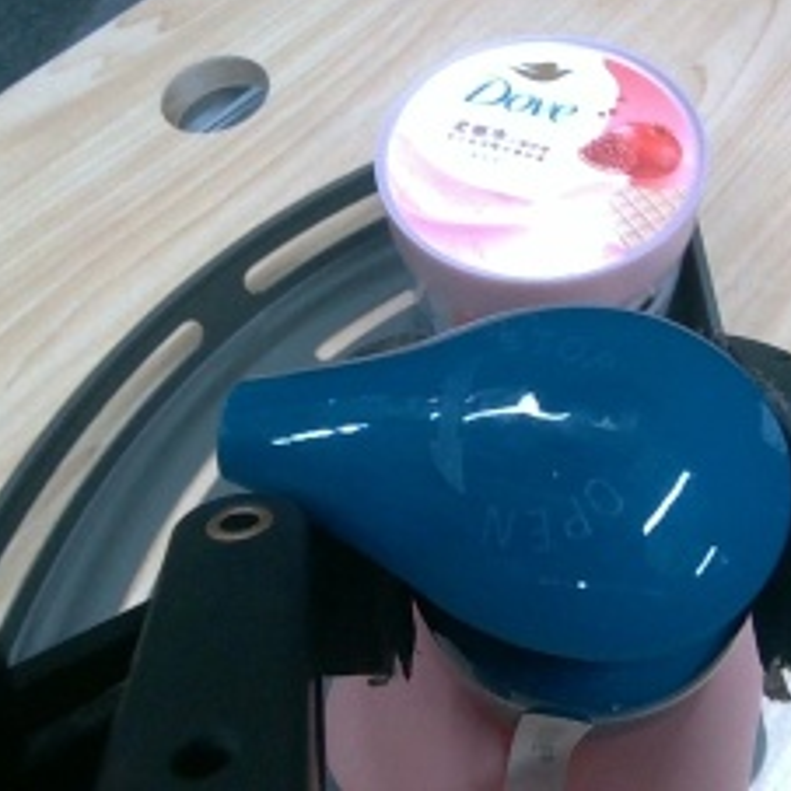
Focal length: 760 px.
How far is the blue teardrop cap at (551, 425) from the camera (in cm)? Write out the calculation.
Real size ≈ 3.7 cm
Opposite edges: (419, 593), (639, 316)
Size in pixels = sqrt((639 - 419)^2 + (593 - 316)^2) = 354 px
Distance from the camera = focal length * real size / size in pixels = 760 * 3.7 / 354 = 7.9 cm
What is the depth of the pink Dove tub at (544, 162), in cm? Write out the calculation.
Real size ≈ 9.0 cm
Opposite edges: (383, 189), (701, 167)
Size in pixels = sqrt((701 - 383)^2 + (189 - 167)^2) = 319 px
Distance from the camera = focal length * real size / size in pixels = 760 * 9.0 / 319 = 21.4 cm
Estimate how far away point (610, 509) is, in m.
0.07
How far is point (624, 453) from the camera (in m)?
0.07
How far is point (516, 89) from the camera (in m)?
0.23
